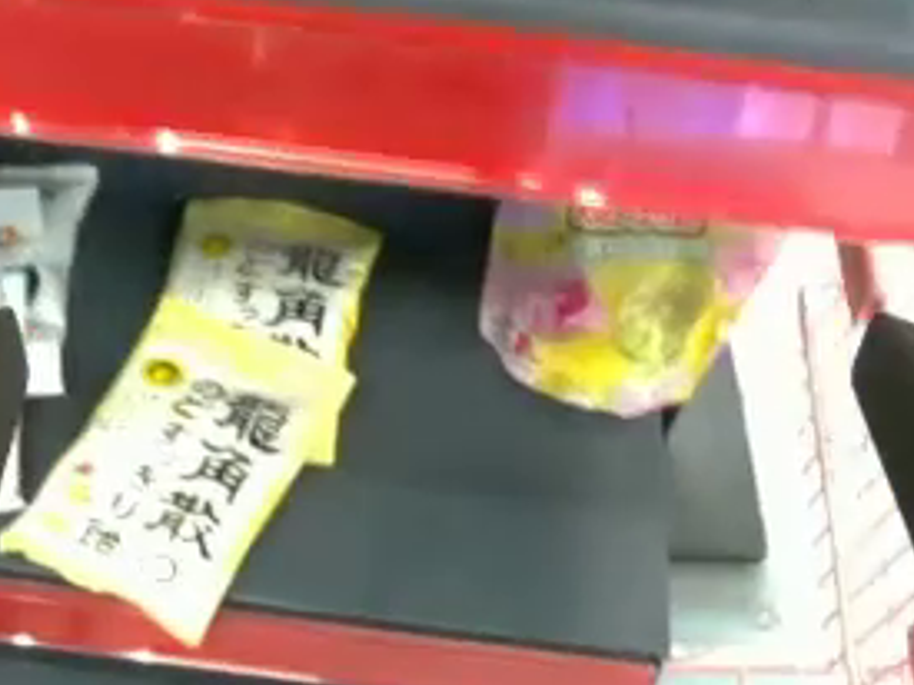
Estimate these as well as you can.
Query: Figure out the length of the yellow bag at (x=224, y=420).
Result: 18.1 cm
Query: So how far is the pink bag at (x=626, y=304) from the yellow bag at (x=224, y=420)?
Result: 24.3 cm
